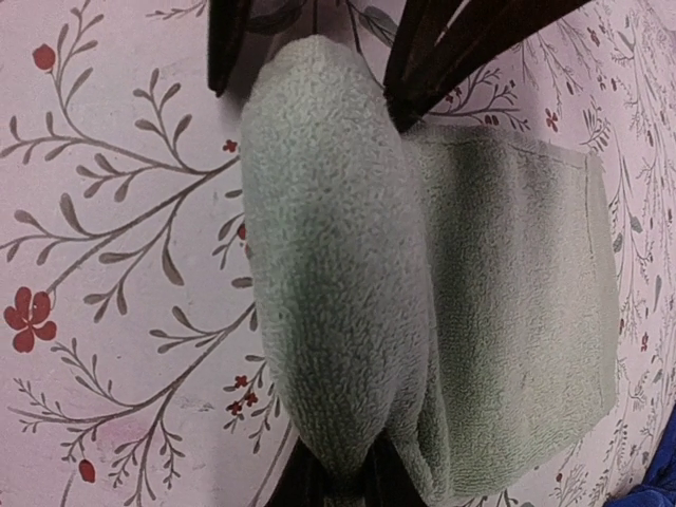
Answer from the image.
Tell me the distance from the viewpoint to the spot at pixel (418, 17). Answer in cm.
9.8
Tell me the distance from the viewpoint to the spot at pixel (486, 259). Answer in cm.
12.3
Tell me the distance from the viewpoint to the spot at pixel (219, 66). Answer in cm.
7.7
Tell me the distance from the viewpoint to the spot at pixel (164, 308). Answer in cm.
8.8
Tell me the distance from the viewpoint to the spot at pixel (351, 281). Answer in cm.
7.3
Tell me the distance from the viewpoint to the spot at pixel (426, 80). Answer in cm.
9.4
